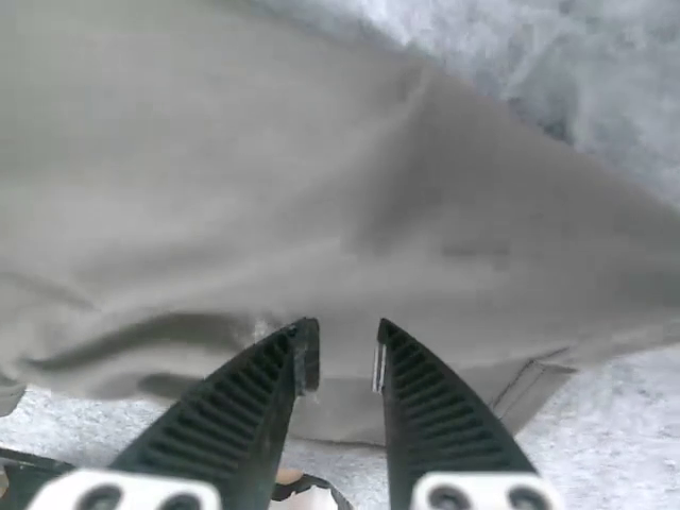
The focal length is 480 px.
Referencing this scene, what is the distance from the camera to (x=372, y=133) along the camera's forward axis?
0.141m

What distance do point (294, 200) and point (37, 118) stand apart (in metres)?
0.082

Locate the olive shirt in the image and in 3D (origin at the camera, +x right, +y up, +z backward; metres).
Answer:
(320,191), at (-0.010, 0.020, -0.153)

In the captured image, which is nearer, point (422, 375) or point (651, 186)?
point (422, 375)

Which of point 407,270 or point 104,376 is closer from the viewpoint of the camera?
point 407,270

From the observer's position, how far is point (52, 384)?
0.711ft

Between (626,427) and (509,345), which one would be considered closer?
(509,345)

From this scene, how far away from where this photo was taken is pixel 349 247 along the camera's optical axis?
0.522ft

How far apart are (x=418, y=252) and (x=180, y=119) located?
85 millimetres

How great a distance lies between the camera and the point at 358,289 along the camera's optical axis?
0.166 meters

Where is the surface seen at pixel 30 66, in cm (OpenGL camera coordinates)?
(-9.3, 5.5, -13.8)

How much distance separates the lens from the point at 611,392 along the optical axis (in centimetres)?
19.7

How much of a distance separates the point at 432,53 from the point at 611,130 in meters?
0.056

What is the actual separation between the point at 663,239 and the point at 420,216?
78 millimetres

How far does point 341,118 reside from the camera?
0.140 m

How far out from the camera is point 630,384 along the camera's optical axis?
193 millimetres

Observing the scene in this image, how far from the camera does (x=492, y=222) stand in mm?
150

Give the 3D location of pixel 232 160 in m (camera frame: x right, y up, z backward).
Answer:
(-0.037, 0.030, -0.150)
